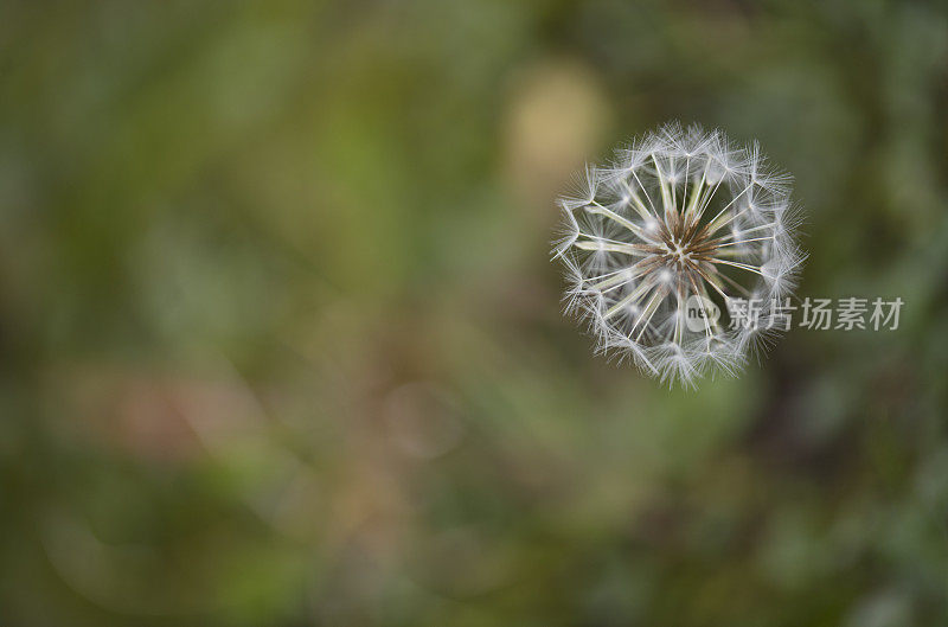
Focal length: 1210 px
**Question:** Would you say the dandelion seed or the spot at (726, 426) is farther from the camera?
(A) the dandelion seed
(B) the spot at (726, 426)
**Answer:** B

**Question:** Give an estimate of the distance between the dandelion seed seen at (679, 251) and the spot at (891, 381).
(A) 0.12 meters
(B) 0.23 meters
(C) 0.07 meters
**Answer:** C

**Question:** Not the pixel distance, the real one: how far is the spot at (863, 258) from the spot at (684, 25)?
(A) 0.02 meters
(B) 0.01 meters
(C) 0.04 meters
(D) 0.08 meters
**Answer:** D

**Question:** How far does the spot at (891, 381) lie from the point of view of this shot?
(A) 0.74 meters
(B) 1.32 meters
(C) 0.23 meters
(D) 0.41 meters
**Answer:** C

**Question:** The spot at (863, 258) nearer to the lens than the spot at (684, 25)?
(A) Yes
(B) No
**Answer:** A

